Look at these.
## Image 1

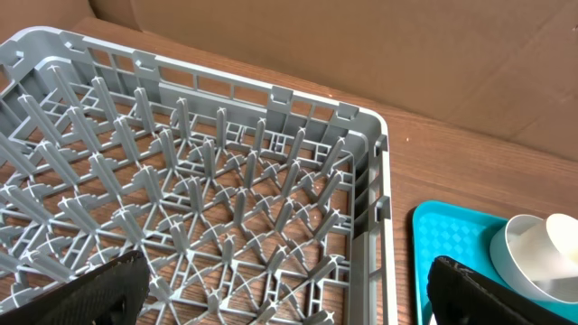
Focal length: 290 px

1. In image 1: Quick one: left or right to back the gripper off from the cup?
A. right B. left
B
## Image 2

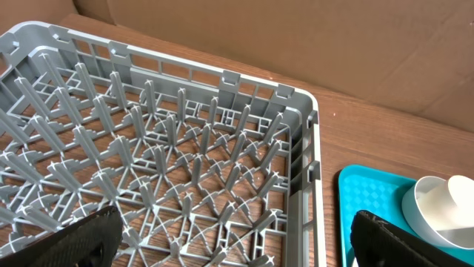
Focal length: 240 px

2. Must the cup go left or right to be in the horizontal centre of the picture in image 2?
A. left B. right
A
